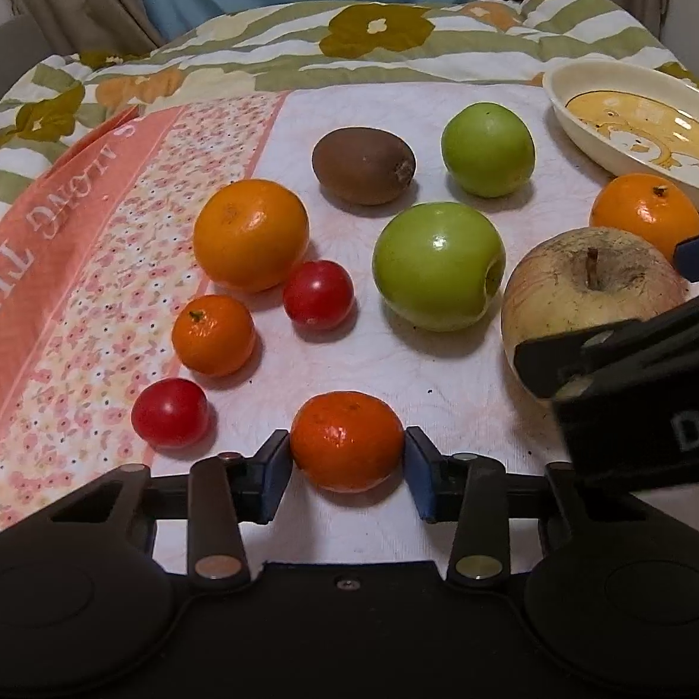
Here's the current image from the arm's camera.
Tell me how wide the cherry tomato at pixel (x=318, y=293) is. [centimetres] Number only.
3.1

Can you see whether the cherry tomato at pixel (x=318, y=293) or the bowl is farther from the camera?
bowl

